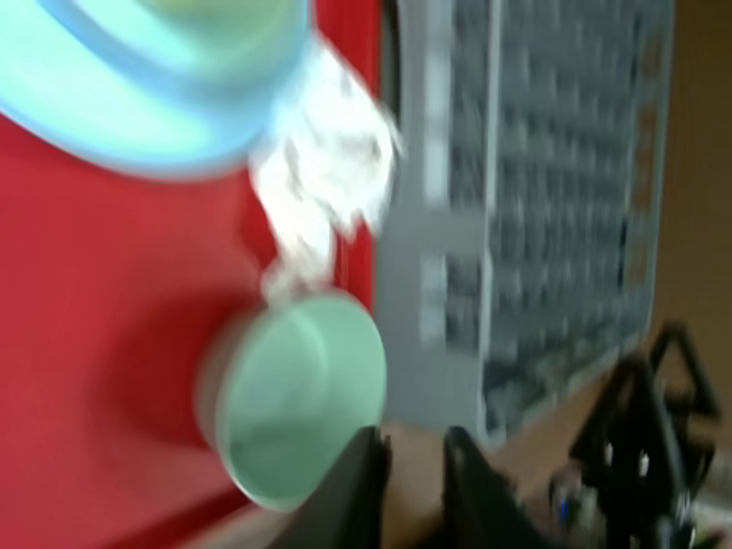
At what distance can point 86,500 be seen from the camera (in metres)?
0.244

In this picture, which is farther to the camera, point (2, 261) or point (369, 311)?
point (369, 311)

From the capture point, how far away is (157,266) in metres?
0.258

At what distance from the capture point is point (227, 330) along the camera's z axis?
0.948ft

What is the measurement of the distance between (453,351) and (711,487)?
187 millimetres

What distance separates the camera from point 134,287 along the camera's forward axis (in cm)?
25.0

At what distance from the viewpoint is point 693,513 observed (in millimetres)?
293

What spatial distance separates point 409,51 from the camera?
33.3 centimetres

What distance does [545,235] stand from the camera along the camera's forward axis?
53.5cm

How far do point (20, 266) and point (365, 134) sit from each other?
7.29 inches

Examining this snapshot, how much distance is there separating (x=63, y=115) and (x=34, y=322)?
8.8 cm

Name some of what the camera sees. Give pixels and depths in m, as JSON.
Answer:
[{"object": "napkin", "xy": [327, 165], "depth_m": 0.298}, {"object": "mint bowl", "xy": [301, 400], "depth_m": 0.327}]

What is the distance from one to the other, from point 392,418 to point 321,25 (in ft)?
0.894

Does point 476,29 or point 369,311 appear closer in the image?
point 476,29

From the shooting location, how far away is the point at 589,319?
2.012ft

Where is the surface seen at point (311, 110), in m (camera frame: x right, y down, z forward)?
(-0.029, -0.091, 0.279)

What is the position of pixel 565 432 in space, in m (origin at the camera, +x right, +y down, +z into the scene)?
(0.295, 0.234, 0.704)
